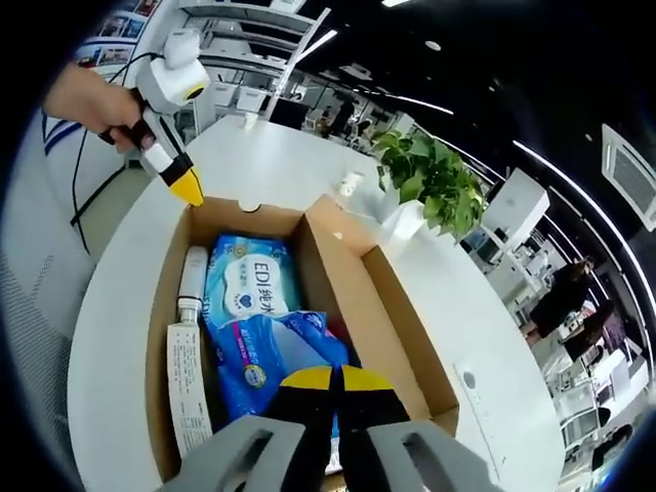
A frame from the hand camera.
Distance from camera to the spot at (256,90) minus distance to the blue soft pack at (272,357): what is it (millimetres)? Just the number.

1322

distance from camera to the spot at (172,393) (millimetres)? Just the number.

95

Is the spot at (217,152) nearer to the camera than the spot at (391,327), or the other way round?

spot at (391,327)

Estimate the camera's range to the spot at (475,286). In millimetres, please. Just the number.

669

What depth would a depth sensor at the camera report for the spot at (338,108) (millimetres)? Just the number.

5100

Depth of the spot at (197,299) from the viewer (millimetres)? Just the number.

189

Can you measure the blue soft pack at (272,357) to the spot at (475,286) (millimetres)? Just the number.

771

